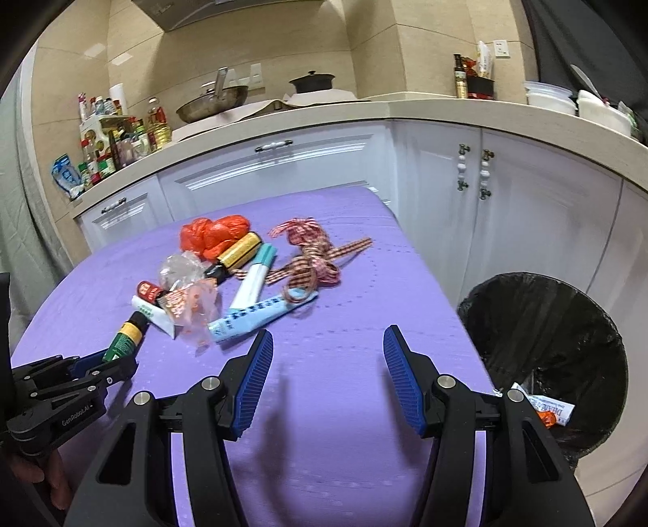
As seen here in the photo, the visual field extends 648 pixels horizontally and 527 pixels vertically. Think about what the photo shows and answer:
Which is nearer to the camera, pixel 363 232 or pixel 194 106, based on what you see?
pixel 363 232

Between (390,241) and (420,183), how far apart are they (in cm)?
58.0

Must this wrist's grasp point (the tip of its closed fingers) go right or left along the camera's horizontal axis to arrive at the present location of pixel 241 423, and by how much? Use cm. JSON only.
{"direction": "left", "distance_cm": 2.9}

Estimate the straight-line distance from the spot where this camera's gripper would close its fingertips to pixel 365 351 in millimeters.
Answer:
38

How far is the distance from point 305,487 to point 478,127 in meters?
0.643

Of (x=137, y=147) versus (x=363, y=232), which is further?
(x=137, y=147)

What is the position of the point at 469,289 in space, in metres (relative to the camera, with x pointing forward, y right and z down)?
(0.643, 0.412, 0.048)

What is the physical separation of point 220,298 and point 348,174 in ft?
2.334

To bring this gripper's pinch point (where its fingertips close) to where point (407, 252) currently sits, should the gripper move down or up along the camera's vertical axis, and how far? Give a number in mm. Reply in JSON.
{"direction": "up", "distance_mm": 57}

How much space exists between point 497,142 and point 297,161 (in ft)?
1.920

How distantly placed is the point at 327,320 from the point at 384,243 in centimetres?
12.1

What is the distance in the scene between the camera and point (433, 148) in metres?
0.599

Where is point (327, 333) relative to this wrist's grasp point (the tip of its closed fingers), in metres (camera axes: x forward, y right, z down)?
(0.043, -0.002, 0.006)

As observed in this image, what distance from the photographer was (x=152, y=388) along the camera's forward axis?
14.1 cm

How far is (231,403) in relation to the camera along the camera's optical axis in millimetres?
69

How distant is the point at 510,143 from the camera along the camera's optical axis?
0.348m

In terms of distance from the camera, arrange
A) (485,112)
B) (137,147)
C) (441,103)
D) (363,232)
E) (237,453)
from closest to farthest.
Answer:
(237,453) < (363,232) < (485,112) < (441,103) < (137,147)

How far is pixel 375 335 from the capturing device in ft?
0.541

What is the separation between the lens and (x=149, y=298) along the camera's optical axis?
0.206 m

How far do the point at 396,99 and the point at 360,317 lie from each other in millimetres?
986

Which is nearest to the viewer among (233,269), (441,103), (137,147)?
(233,269)

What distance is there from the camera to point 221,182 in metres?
0.704

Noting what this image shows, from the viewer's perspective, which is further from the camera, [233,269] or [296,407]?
[233,269]

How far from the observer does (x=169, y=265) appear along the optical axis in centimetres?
22.3

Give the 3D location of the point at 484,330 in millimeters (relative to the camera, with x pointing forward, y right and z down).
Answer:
(310, 233, 85)

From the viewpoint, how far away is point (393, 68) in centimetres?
73.3

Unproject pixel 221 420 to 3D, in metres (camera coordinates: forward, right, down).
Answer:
(0.061, -0.033, 0.045)
